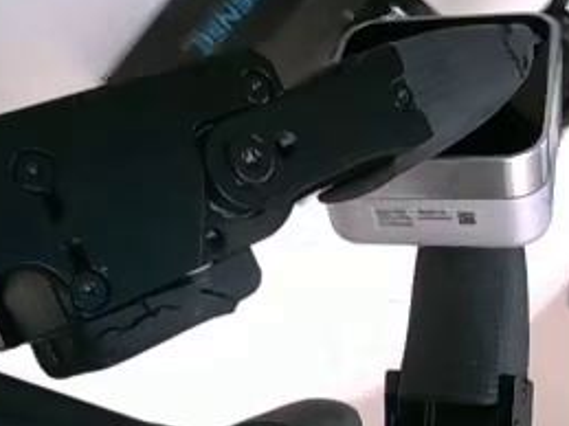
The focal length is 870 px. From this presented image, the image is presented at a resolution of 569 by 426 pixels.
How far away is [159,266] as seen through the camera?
0.090m

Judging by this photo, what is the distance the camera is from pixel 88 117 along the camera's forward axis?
0.086 m

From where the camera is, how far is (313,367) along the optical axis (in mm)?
671

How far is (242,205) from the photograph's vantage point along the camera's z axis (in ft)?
0.312

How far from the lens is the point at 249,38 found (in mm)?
262

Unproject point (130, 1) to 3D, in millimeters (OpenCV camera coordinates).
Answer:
(-46, -63, 269)

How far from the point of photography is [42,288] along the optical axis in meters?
0.086

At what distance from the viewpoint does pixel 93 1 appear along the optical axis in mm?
261

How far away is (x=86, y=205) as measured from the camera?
85 mm

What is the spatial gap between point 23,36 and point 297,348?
397 millimetres

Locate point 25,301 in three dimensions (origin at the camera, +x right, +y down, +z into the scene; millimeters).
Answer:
(-26, 9, 87)

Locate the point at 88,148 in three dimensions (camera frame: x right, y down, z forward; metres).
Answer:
(-0.019, -0.006, 0.086)

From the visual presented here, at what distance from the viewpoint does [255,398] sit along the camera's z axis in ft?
2.146
